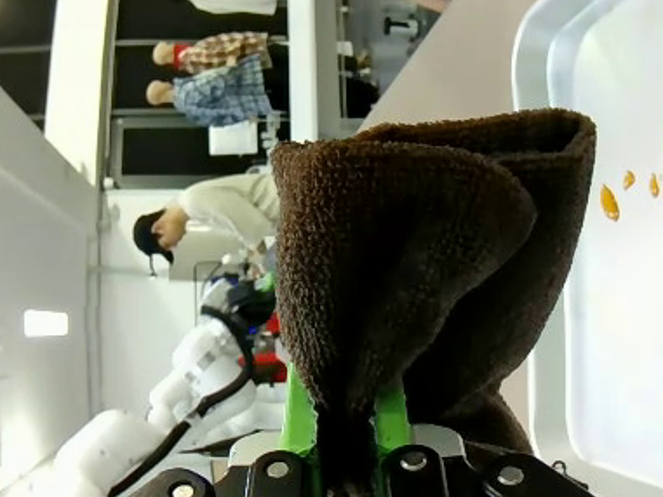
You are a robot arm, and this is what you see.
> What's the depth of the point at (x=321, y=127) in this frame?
201.9 centimetres
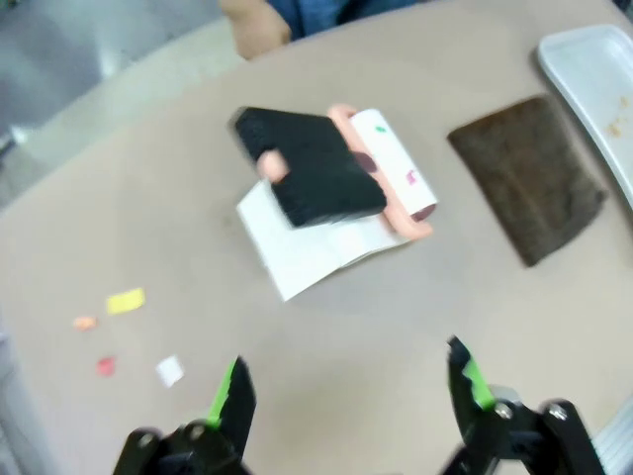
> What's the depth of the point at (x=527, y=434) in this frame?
7.4 centimetres
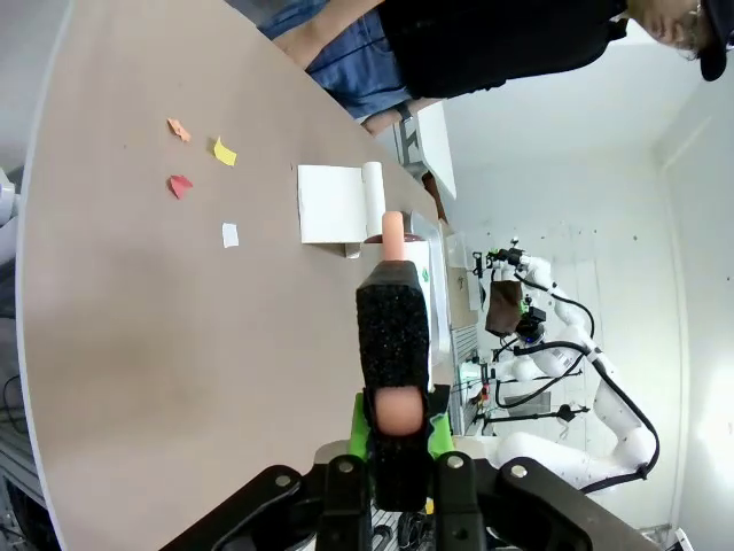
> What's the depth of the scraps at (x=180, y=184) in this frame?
32.1 centimetres
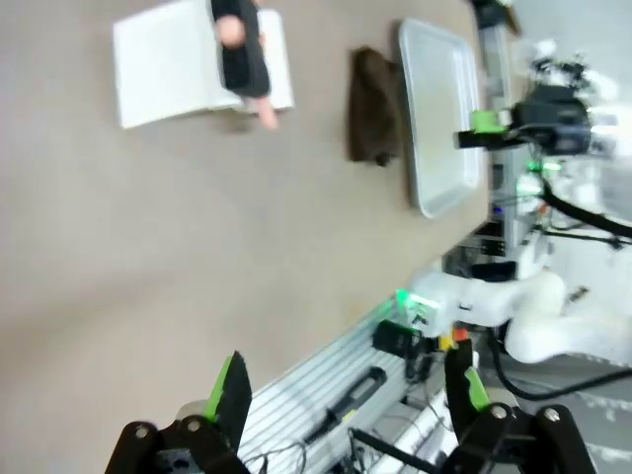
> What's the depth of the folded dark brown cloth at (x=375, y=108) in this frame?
48.8 centimetres
